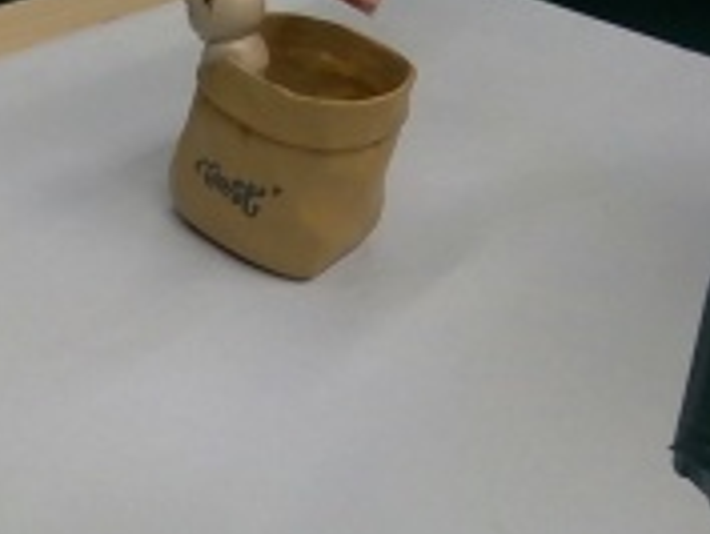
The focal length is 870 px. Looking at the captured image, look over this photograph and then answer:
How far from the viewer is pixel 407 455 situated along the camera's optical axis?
0.28 meters

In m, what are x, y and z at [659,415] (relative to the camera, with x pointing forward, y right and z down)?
(0.327, 0.101, 0.051)

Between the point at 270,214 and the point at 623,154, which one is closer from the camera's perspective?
the point at 270,214

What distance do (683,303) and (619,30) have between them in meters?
0.33

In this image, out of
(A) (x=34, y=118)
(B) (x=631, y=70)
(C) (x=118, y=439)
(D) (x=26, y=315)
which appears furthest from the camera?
(B) (x=631, y=70)

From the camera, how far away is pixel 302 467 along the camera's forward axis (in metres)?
0.27

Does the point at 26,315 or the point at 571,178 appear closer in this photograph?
the point at 26,315

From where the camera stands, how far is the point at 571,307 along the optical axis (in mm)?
368

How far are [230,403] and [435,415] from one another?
0.225ft

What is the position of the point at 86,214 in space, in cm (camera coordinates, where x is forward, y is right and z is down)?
(34.7, -11.1, -2.1)

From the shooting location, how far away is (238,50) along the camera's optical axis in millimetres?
304

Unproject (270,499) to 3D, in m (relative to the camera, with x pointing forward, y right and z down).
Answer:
(0.256, -0.025, 0.068)

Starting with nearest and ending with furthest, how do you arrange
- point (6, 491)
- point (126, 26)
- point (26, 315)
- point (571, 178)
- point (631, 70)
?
1. point (6, 491)
2. point (26, 315)
3. point (571, 178)
4. point (126, 26)
5. point (631, 70)

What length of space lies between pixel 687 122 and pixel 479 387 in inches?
11.57

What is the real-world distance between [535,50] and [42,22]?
322 mm

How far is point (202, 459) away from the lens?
261 mm

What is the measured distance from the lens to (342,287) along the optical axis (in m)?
0.34

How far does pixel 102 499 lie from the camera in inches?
9.48

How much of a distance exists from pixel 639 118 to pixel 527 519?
321 mm

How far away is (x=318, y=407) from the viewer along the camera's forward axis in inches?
11.43

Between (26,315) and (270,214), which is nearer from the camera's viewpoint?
(26,315)

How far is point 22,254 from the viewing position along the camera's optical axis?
1.038ft

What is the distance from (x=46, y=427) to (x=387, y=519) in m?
0.10
